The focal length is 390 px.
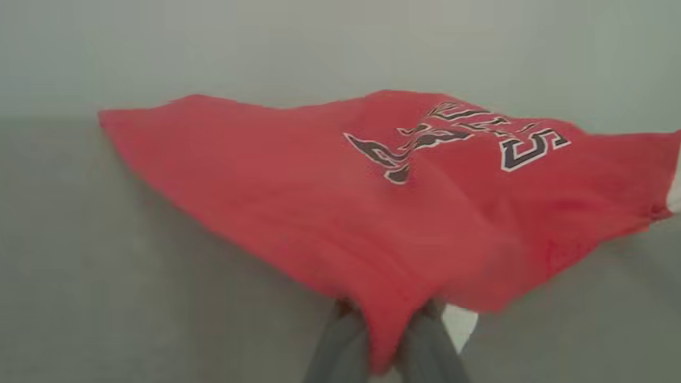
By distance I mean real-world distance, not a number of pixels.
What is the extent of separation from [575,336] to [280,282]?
0.195m

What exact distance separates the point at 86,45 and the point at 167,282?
1.059ft

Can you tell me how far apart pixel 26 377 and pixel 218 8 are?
360 mm

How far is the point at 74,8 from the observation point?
39.7 centimetres

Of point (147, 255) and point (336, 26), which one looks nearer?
point (147, 255)

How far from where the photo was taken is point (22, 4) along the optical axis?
38.4 centimetres

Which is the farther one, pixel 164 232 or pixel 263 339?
pixel 164 232

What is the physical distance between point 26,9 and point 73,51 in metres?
0.047

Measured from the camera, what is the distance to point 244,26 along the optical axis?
0.428 meters

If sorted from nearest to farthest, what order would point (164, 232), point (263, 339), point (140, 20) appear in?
point (263, 339)
point (164, 232)
point (140, 20)

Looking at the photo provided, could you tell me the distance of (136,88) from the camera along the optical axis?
0.450m

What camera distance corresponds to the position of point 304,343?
19.3 centimetres

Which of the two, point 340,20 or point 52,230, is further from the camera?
point 340,20

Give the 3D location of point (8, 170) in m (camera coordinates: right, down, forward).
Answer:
(-0.189, -0.012, 0.245)

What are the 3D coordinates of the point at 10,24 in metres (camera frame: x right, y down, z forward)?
(-0.294, -0.149, 0.390)

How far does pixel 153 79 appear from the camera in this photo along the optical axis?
1.464 ft

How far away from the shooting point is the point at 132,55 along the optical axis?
0.432 meters

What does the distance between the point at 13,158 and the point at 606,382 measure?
38.6 cm

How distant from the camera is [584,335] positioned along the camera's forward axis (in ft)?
0.783

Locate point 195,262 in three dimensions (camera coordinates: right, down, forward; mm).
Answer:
(-77, 39, 218)

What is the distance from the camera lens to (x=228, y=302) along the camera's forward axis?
0.666ft

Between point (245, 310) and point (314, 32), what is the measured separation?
1.084 ft

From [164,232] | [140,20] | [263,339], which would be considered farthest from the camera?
[140,20]
